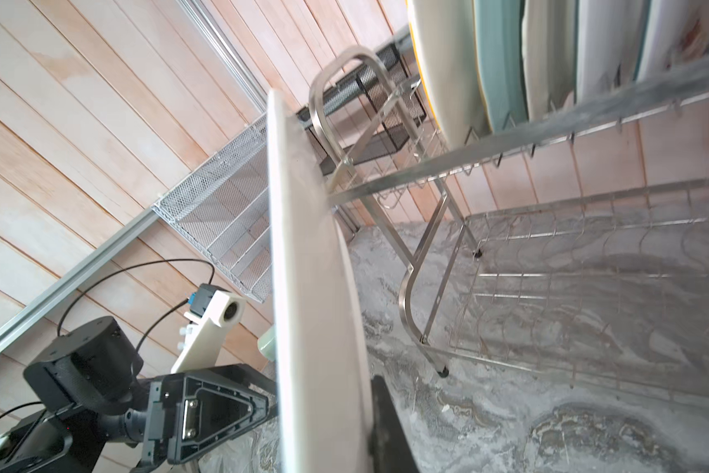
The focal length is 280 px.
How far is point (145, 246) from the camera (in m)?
0.631
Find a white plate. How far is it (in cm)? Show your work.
Pixel: (609, 11)
Edges: (577, 46), (640, 47)
Size in the image = sqrt((640 - 577)**2 + (47 - 46)**2) = 63 px
Actual size ~ 2.8 cm
Distance from the camera = focal length * actual size / size in the image = 280 * 2.8 / 63 = 12.4 cm
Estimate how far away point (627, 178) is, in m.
0.433
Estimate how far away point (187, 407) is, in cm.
24.2
